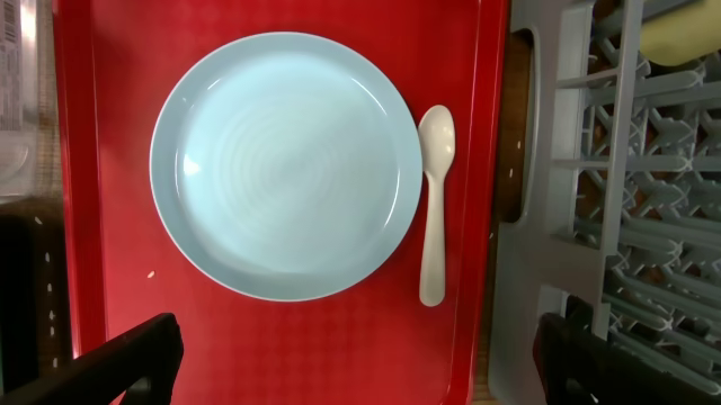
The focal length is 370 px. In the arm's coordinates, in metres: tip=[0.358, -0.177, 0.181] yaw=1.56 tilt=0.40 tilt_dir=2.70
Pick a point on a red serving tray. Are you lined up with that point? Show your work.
Red serving tray: at (282, 336)
Spot straight below the gripper: (316, 223)
Gap right in the image ≈ -0.027 m
Gap up in the image ≈ -0.090 m
Image right, in the arm's axes = (cos(yaw), sin(yaw)) = (cos(1.56), sin(1.56)) = (0.011, 1.000)
Image up, in the arm's axes = (-sin(yaw), cos(yaw)) = (-1.000, 0.011)
Move = gap right × image right + gap up × image up = -0.027 × (0.011, 1.000) + (-0.090) × (-1.000, 0.011) = (0.090, -0.028) m
Goal = tip + move = (0.358, -0.177) + (0.090, -0.028) = (0.448, -0.205) m
Distance to move = √(0.090² + (-0.028)²) = 0.094 m
Lined up (within 0.02 m)? 0.094 ≥ 0.02, so no
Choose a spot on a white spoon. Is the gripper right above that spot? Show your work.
White spoon: at (434, 203)
Spot straight below the gripper: (316, 223)
Gap right in the image ≈ 0.091 m
Gap up in the image ≈ 0.016 m
Image right, in the arm's axes = (cos(yaw), sin(yaw)) = (cos(1.56), sin(1.56)) = (0.011, 1.000)
Image up, in the arm's axes = (-sin(yaw), cos(yaw)) = (-1.000, 0.011)
Move = gap right × image right + gap up × image up = 0.091 × (0.011, 1.000) + 0.016 × (-1.000, 0.011) = (-0.015, 0.091) m
Goal = tip + move = (0.358, -0.177) + (-0.015, 0.091) = (0.343, -0.086) m
Distance to move = √((-0.015)² + 0.091²) = 0.092 m
Lined up (within 0.02 m)? 0.092 ≥ 0.02, so no
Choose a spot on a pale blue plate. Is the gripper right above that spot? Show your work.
Pale blue plate: at (286, 163)
Spot straight below the gripper: (316, 223)
Gap right in the image ≈ -0.021 m
Gap up in the image ≈ 0.045 m
Image right, in the arm's axes = (cos(yaw), sin(yaw)) = (cos(1.56), sin(1.56)) = (0.011, 1.000)
Image up, in the arm's axes = (-sin(yaw), cos(yaw)) = (-1.000, 0.011)
Move = gap right × image right + gap up × image up = -0.021 × (0.011, 1.000) + 0.045 × (-1.000, 0.011) = (-0.045, -0.021) m
Goal = tip + move = (0.358, -0.177) + (-0.045, -0.021) = (0.313, -0.198) m
Distance to move = √((-0.045)² + (-0.021)²) = 0.050 m
Lined up (within 0.02 m)? 0.050 ≥ 0.02, so no
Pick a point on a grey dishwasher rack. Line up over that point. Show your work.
Grey dishwasher rack: at (527, 235)
Spot straight below the gripper: (316, 223)
Gap right in the image ≈ 0.157 m
Gap up in the image ≈ -0.006 m
Image right, in the arm's axes = (cos(yaw), sin(yaw)) = (cos(1.56), sin(1.56)) = (0.011, 1.000)
Image up, in the arm's axes = (-sin(yaw), cos(yaw)) = (-1.000, 0.011)
Move = gap right × image right + gap up × image up = 0.157 × (0.011, 1.000) + (-0.006) × (-1.000, 0.011) = (0.008, 0.157) m
Goal = tip + move = (0.358, -0.177) + (0.008, 0.157) = (0.366, -0.020) m
Distance to move = √(0.008² + 0.157²) = 0.157 m
Already lined up (within 0.02 m)? 0.157 ≥ 0.02, so no
